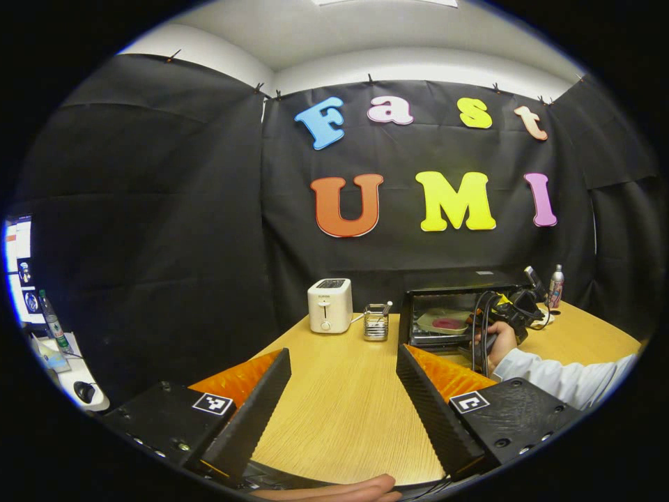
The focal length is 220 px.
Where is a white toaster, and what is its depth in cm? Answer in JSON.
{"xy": [330, 302], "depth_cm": 61.8}
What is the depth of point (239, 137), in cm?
74.7
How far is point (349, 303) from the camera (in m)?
0.680
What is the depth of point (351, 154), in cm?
89.2
